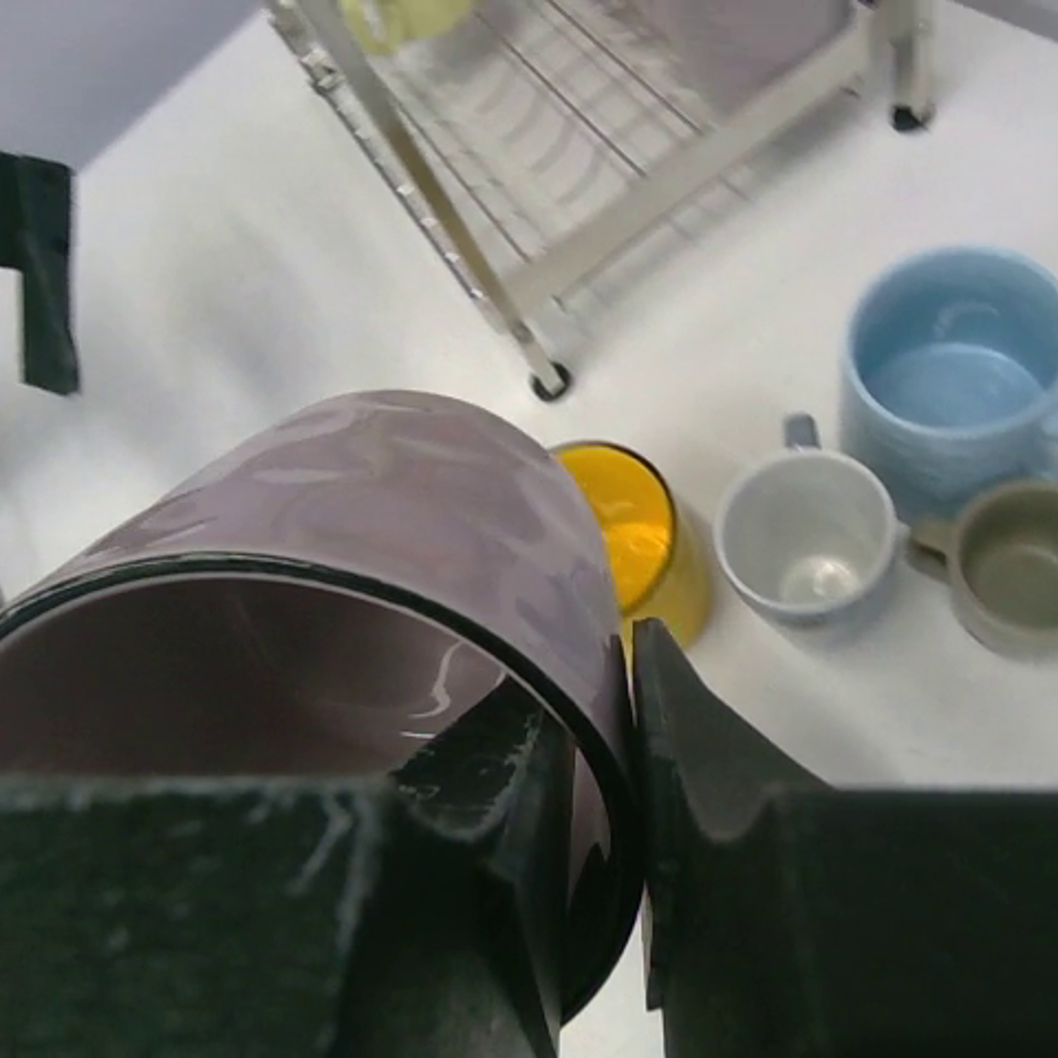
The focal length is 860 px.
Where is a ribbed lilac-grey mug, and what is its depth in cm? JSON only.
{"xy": [386, 556], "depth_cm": 9.2}
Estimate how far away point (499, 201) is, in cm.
57.1
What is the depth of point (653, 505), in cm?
39.3
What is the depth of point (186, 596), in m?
0.138
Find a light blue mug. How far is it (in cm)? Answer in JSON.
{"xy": [959, 353], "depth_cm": 41.3}
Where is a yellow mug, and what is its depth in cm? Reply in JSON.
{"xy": [397, 31], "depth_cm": 57.8}
